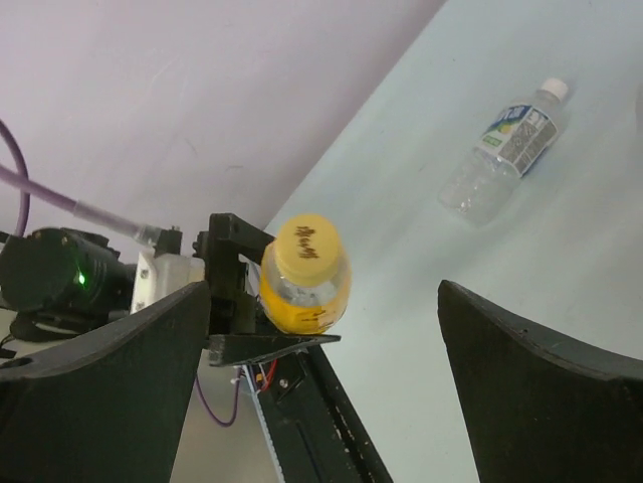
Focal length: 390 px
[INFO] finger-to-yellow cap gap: 3.4 centimetres
